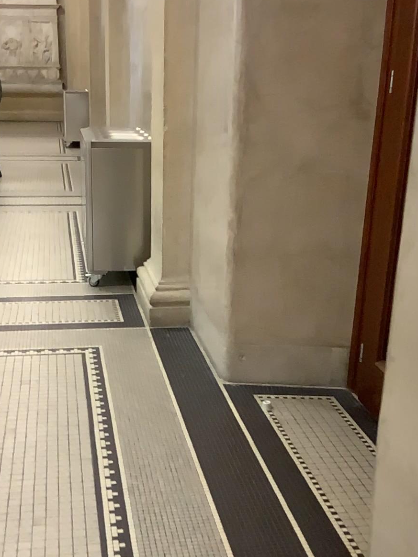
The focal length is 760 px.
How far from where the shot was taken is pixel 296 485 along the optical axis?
2.87 m

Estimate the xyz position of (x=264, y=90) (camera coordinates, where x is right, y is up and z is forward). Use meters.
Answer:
(0.24, 0.82, 3.42)

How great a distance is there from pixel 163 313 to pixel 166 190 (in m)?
0.74

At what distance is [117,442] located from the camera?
10.2ft

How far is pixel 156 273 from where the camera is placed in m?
4.75

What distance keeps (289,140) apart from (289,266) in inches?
22.7

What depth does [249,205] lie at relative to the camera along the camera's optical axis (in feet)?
11.6

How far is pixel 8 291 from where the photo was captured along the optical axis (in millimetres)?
4885

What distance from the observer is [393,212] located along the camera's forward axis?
317cm

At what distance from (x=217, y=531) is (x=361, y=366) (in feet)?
4.34

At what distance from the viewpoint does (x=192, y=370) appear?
392cm

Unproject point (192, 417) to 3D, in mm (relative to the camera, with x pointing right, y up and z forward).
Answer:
(-75, -621, 3392)

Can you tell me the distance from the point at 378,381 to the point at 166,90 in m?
2.16

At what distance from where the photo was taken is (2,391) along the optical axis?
3556 mm

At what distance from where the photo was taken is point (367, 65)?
3.39 metres

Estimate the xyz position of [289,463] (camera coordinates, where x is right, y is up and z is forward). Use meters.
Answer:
(0.32, -0.74, 3.04)
